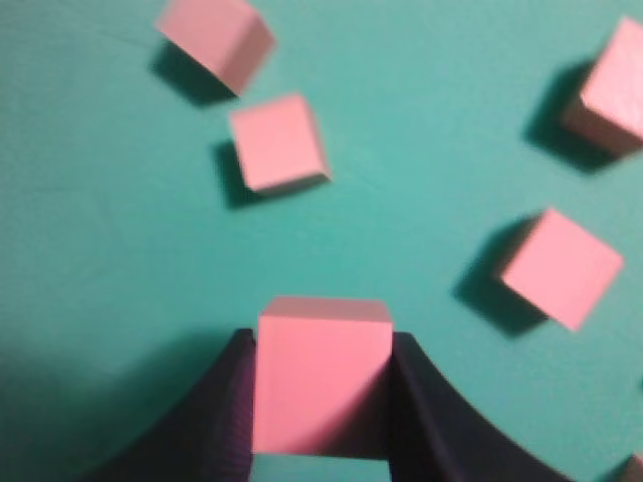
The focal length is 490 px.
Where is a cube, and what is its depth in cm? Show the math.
Pixel: (325, 348)
Edges: (256, 373), (387, 380)
Apparent size = √((387 − 256)² + (380 − 373)²) = 131 px
Real size ≈ 2.8 cm
Depth = focal length × real size / apparent size = 490 × 2.8 / 131 = 10.5 cm
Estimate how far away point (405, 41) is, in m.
0.213
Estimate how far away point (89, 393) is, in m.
0.235
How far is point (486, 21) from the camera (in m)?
0.208
